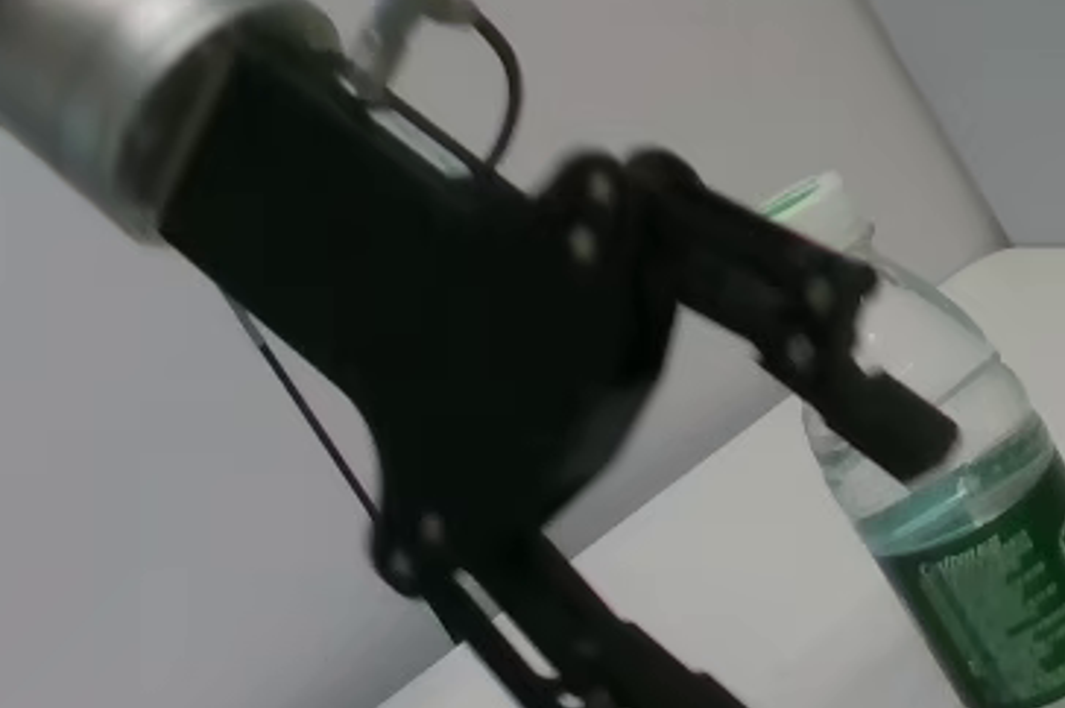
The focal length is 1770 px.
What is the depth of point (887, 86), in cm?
94.0
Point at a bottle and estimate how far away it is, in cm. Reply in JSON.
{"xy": [999, 557], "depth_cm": 46.7}
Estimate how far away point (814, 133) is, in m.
0.93
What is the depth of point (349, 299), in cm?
35.5
